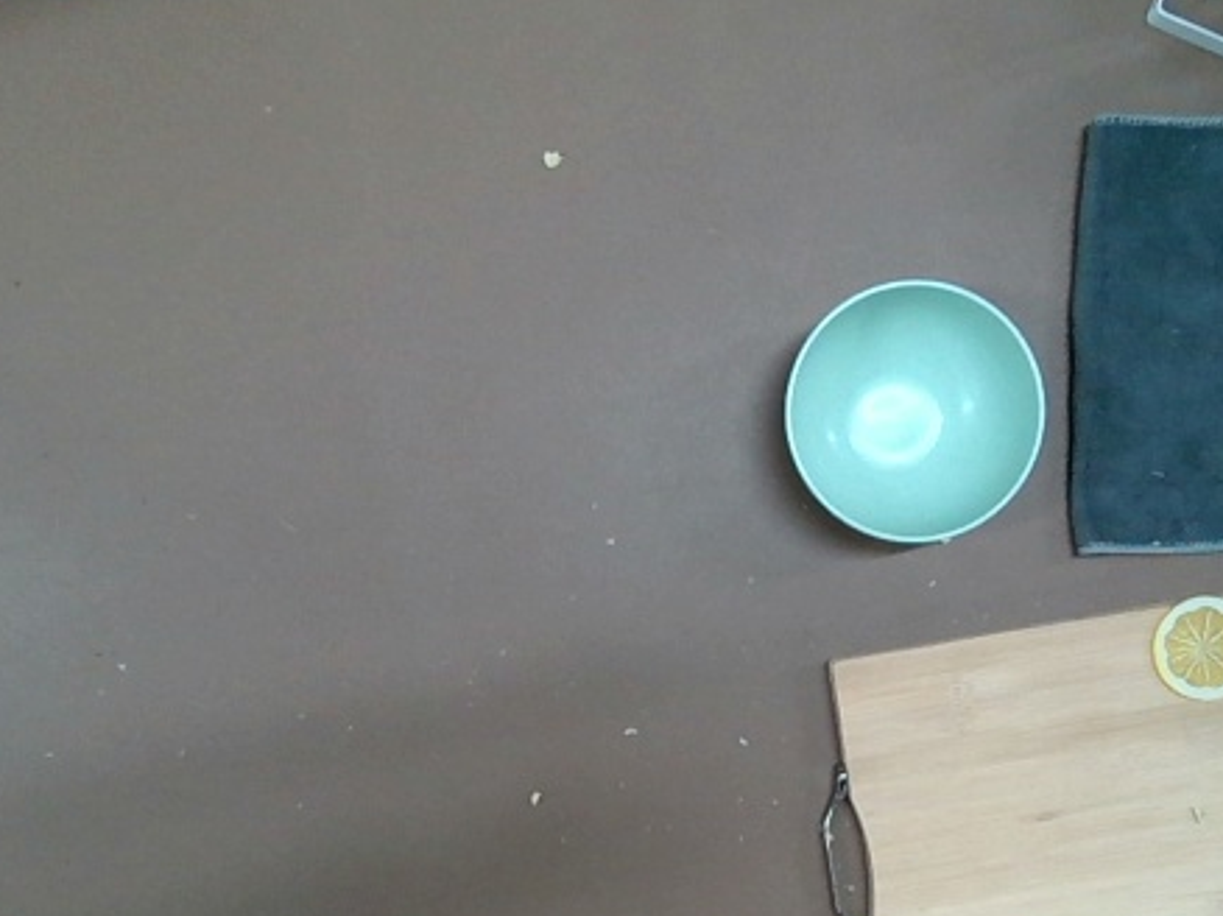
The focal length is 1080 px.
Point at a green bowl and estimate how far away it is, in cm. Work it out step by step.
Position in the image: (914, 386)
Edge pixels: (822, 504), (1007, 318)
Size in pixels = √((1007 - 822)² + (504 - 318)²) = 262 px
Physical size ≈ 13.4 cm
Distance from the camera = focal length · physical size / size in pixels = 1080 · 13.4 / 262 = 55.2 cm
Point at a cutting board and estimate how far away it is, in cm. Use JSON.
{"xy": [1070, 819], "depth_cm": 60.4}
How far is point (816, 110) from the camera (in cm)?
58.9
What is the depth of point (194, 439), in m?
0.602
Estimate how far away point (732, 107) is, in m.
0.589
